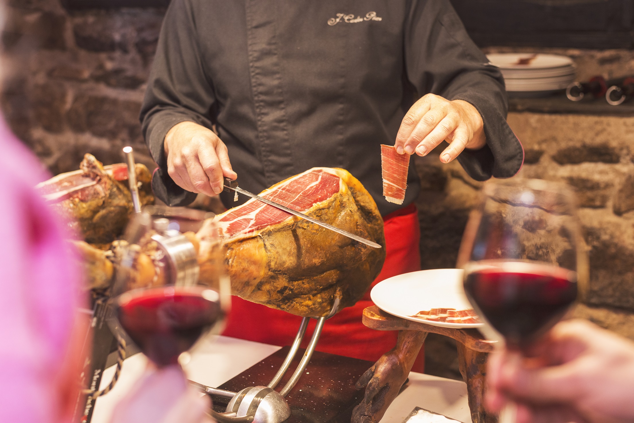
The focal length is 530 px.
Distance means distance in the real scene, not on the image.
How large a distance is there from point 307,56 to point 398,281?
79 cm

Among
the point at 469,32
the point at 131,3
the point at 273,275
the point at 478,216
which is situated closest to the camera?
the point at 478,216

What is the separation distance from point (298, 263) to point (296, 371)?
9.6 inches

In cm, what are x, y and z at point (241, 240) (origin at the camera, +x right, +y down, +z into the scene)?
(-16, 6, 114)

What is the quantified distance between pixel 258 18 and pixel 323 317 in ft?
3.01

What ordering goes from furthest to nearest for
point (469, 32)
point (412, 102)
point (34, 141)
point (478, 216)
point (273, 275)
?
1. point (34, 141)
2. point (469, 32)
3. point (412, 102)
4. point (273, 275)
5. point (478, 216)

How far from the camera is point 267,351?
1.45 meters

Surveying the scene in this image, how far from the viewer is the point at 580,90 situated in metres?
2.03

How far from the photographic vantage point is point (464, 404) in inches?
47.2

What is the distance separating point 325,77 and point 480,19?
0.96 m

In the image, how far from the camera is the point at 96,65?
2967 millimetres

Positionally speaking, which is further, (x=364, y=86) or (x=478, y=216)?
(x=364, y=86)

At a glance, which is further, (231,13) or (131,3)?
(131,3)

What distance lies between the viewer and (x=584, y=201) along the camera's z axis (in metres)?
2.04

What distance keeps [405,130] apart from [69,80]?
253cm

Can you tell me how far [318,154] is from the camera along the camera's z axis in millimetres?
1631

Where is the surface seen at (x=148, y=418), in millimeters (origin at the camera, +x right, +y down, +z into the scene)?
(-137, 168, 432)

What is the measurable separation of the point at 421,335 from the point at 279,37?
38.7 inches

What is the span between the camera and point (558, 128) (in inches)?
79.7

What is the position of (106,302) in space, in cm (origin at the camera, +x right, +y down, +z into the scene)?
(-46, 20, 116)

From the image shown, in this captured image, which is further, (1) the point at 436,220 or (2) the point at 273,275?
(1) the point at 436,220

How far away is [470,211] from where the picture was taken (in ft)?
7.38

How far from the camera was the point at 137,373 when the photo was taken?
1.33m
